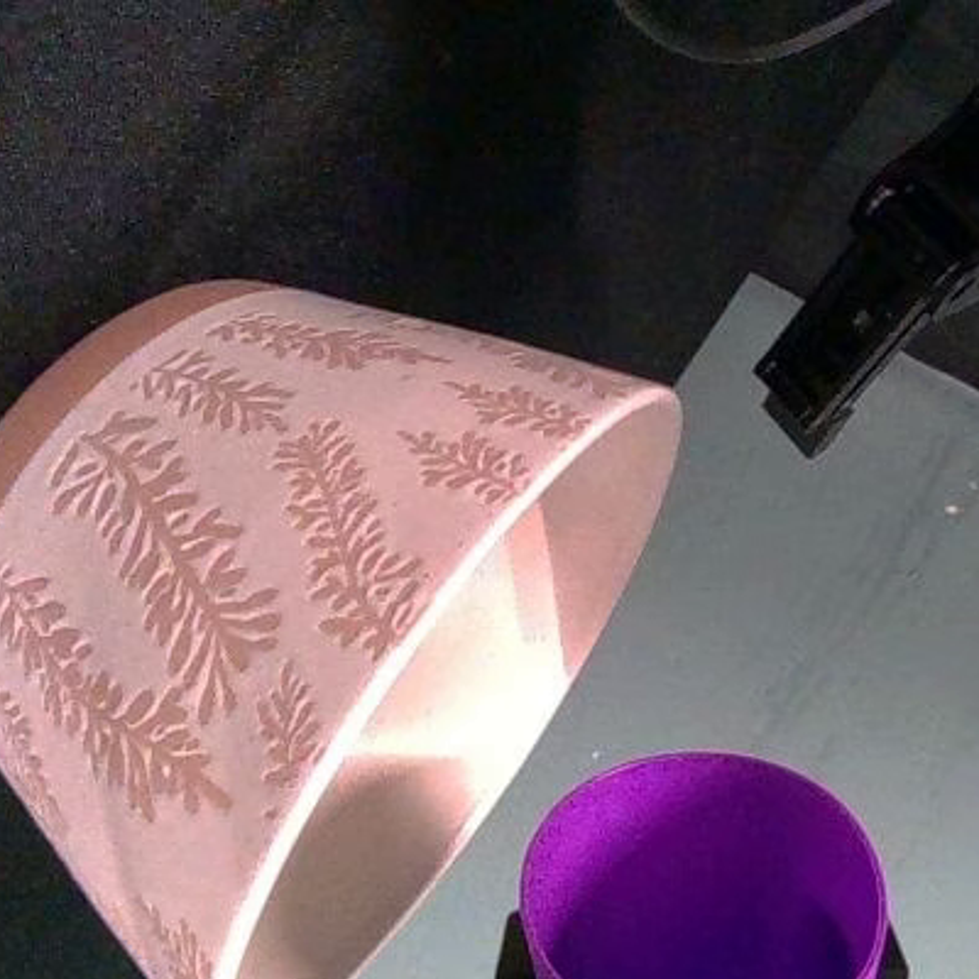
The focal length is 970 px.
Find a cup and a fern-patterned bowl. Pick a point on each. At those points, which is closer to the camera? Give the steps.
Cup: pixel (708, 943), depth ≈ 16.7 cm
Fern-patterned bowl: pixel (167, 539), depth ≈ 12.6 cm
Compare the depths: 12.6 < 16.7
Closer: fern-patterned bowl
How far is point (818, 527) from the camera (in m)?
0.797
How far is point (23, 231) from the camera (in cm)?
12.8
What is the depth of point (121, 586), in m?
0.126
